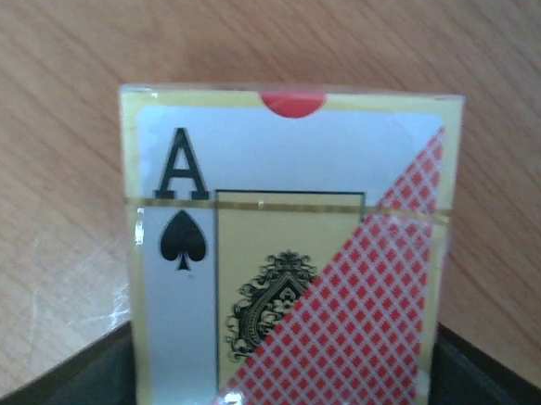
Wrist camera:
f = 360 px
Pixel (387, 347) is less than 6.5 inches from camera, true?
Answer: Yes
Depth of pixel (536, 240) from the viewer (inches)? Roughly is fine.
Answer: Maybe 4 inches.
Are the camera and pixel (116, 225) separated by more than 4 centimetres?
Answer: Yes
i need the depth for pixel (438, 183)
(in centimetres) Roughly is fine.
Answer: Roughly 7 centimetres.
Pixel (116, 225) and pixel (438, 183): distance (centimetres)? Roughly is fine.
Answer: Close to 8 centimetres.
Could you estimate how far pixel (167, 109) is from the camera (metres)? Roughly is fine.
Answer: About 0.07 metres from the camera.
